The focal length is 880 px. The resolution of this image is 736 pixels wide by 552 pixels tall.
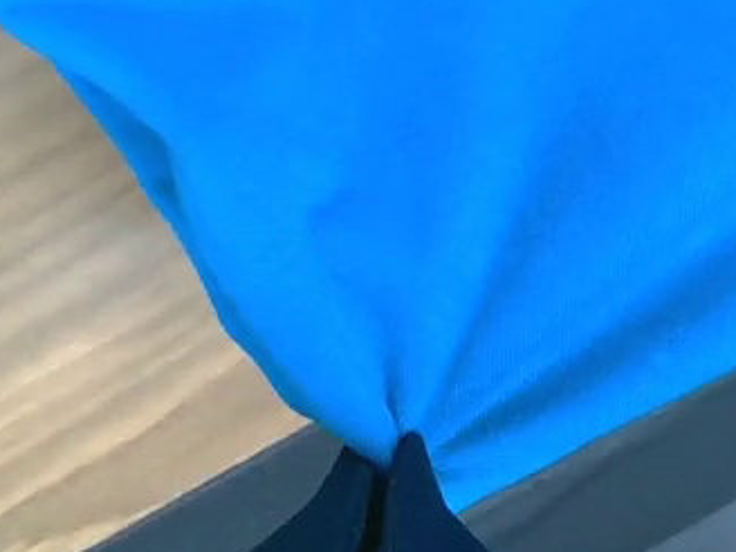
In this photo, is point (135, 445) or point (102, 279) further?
point (135, 445)

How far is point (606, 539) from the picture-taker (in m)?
0.29

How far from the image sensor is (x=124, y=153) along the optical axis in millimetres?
169

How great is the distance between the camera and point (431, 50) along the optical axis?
0.578 ft

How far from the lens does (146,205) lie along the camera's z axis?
7.37 inches

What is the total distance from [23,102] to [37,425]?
0.254 ft

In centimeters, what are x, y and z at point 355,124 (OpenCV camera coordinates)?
(-0.2, -3.0, 17.9)

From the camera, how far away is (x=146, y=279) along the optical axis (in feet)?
0.64

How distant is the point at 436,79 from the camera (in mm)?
178

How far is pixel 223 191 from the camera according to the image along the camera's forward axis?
174mm

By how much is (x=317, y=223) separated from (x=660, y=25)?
0.08 metres

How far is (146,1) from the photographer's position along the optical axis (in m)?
0.16

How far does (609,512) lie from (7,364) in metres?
0.19

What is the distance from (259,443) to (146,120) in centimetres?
9.6

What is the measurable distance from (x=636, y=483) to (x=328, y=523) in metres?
0.21

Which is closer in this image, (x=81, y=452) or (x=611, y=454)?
(x=81, y=452)

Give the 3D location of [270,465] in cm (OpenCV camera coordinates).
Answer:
(-2.6, 5.1, 23.3)

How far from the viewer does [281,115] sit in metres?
0.18

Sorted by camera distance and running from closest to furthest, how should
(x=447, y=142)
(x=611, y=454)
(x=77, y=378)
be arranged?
(x=447, y=142) → (x=77, y=378) → (x=611, y=454)

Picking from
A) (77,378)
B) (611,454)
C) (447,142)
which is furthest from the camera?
(611,454)

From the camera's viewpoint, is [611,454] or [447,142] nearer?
[447,142]

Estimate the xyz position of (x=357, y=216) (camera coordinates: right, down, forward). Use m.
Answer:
(-0.002, -0.012, 0.177)

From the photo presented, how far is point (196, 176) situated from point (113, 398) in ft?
0.22
